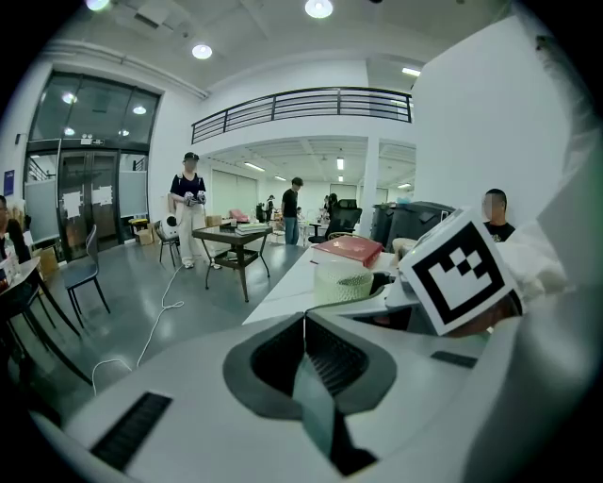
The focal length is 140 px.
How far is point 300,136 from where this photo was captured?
8.309 ft

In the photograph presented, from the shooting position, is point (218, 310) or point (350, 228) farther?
point (350, 228)

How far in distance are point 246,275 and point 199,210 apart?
1.144 metres

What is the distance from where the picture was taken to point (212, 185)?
491.7 centimetres

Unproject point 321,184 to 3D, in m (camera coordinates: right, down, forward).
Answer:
(0.875, -2.478, 5.836)

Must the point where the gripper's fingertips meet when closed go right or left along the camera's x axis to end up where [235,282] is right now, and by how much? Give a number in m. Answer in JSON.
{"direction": "left", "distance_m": 0.808}

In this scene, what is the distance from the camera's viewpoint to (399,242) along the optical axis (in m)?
0.401

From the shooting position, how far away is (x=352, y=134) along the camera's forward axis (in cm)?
224.2

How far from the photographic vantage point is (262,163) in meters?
4.828

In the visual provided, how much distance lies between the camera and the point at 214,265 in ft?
6.273

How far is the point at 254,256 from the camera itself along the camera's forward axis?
1.547 metres

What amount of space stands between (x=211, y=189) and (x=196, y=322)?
17.938 ft

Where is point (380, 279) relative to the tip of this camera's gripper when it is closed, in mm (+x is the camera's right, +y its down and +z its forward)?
(100, -1, 67)

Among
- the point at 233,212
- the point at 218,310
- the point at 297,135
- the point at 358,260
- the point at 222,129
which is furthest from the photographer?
the point at 233,212

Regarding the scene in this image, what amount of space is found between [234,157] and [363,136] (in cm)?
416.3

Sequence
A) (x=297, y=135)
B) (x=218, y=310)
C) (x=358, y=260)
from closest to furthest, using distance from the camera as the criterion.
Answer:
(x=358, y=260) < (x=218, y=310) < (x=297, y=135)

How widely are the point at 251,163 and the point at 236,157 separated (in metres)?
0.545

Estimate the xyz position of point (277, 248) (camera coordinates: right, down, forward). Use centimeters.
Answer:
(-51.0, 14.3, 299.2)

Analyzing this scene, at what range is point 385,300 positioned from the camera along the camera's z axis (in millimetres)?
108

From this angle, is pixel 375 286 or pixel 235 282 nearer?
pixel 375 286

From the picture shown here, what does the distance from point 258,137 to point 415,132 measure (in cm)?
331.2

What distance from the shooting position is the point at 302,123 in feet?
8.026

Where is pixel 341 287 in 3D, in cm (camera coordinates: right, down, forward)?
(4.7, 5.3, 15.8)

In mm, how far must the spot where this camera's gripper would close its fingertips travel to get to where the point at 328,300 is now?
67

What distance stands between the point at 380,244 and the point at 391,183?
564.8 cm

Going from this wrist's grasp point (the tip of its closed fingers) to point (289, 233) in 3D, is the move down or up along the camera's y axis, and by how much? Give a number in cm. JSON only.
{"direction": "up", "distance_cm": 24.1}
